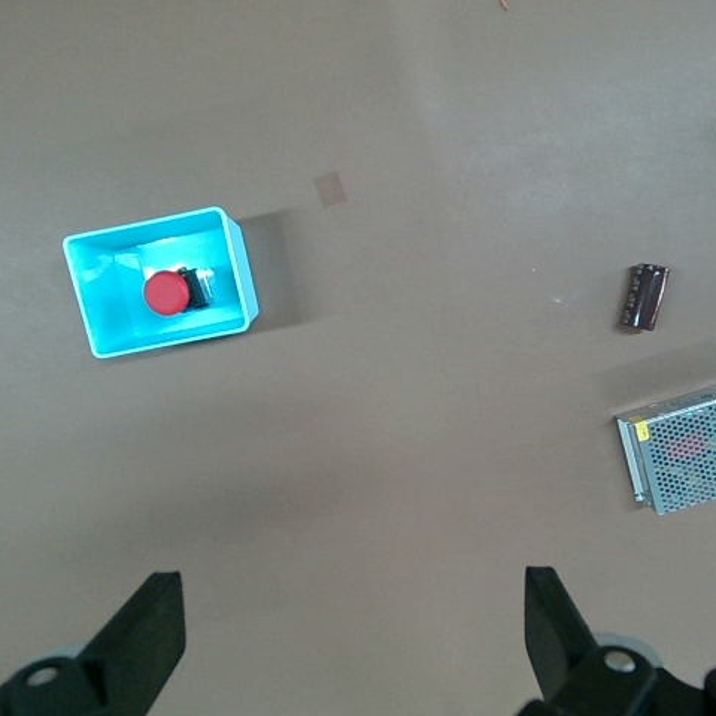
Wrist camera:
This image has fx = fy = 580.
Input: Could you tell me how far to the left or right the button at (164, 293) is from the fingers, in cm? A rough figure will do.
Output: 19 centimetres to the left
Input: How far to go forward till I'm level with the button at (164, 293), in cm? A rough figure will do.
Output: 34 centimetres
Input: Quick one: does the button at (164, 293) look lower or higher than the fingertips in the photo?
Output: higher
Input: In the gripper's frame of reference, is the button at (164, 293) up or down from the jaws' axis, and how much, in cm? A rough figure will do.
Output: 9 centimetres up
